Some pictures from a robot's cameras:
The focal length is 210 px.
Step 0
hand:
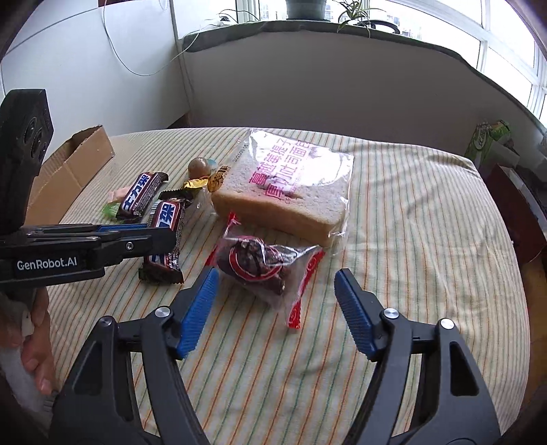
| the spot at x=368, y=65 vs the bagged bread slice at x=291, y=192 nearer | the bagged bread slice at x=291, y=192 |
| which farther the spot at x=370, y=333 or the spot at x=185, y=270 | the spot at x=185, y=270 |
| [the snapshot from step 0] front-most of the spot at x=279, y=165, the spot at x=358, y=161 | the spot at x=279, y=165 |
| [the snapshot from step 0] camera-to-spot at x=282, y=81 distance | 0.562 m |
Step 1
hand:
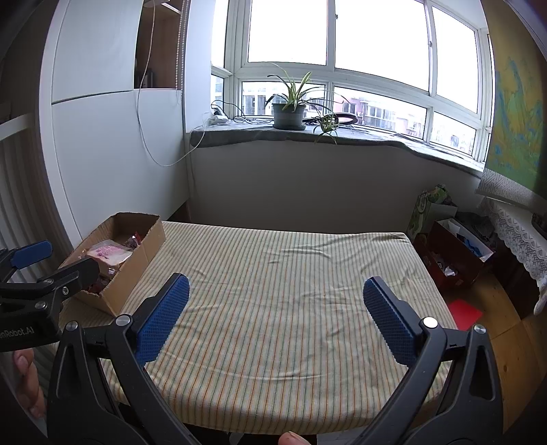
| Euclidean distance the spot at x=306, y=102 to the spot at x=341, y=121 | 0.504 m |
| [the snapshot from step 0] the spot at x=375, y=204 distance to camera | 0.182 m |
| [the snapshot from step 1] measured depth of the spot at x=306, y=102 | 0.779 m |
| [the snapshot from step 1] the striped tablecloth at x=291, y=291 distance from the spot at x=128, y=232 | 0.436 m |
